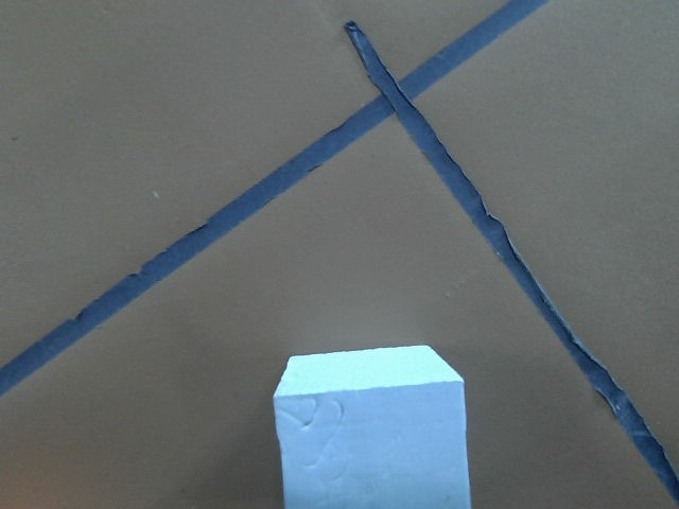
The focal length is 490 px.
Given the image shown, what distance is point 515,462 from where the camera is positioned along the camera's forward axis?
0.693ft

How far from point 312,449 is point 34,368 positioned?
13.5cm

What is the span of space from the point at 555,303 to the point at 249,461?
0.484 feet

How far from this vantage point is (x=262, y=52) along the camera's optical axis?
0.702 ft

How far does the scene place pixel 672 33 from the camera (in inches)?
8.53

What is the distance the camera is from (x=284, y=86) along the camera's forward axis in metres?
0.214

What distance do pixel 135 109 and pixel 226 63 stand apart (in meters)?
0.044

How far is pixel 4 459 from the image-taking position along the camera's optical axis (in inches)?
8.22

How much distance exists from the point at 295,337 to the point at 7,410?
126 millimetres

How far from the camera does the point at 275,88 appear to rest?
214mm

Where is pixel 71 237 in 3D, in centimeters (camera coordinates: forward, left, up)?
(21.1, 11.5, 0.9)

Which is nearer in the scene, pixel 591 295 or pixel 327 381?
pixel 327 381

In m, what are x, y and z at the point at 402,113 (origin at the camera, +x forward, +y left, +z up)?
(0.214, -0.027, 0.062)

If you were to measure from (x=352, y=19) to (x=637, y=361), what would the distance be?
193 millimetres

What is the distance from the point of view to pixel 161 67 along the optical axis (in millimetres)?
213

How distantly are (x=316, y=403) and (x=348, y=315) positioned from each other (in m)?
0.064

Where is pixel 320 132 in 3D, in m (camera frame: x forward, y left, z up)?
(0.214, 0.008, 0.054)

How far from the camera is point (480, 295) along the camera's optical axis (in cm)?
21.3

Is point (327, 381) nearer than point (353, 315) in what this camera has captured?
Yes

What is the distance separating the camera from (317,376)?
0.171 meters
